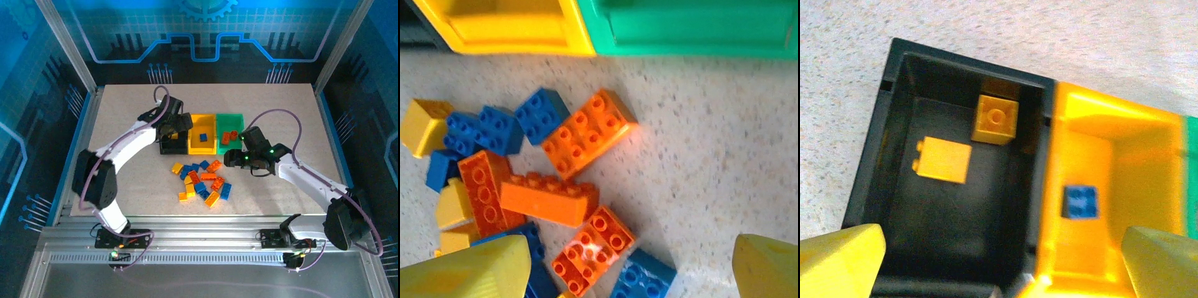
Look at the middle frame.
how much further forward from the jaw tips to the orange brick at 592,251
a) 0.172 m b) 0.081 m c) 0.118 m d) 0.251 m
b) 0.081 m
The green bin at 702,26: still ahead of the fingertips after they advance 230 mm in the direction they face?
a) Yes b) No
b) No
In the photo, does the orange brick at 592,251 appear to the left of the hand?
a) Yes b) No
a) Yes
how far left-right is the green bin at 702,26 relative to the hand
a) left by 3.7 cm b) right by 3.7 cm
b) right by 3.7 cm
